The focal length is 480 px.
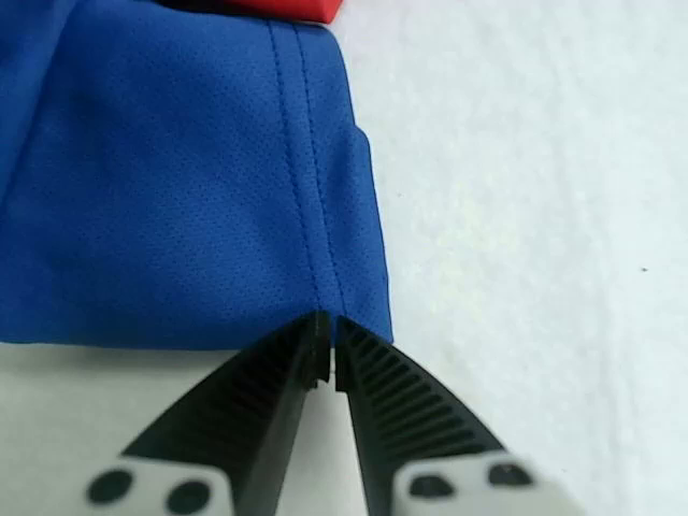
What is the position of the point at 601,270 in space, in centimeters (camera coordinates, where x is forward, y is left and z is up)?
(13.3, -6.7, -0.3)

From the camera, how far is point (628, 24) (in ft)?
0.462

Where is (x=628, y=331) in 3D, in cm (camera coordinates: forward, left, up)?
(13.1, -7.3, -2.0)

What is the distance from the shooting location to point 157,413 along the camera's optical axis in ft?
0.444

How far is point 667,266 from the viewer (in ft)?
0.435

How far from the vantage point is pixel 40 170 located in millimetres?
123

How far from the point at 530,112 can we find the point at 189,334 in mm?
112

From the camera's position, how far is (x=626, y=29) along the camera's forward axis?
0.141 metres

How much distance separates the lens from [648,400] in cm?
12.9

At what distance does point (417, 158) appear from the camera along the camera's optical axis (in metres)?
0.140

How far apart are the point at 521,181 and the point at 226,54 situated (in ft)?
0.284

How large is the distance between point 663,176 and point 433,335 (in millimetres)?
78

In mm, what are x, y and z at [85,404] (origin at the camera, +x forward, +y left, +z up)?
(137, 76, -41)

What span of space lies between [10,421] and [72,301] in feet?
0.159

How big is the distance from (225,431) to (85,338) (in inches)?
2.43

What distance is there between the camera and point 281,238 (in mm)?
126

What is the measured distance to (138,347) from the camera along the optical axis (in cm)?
13.1
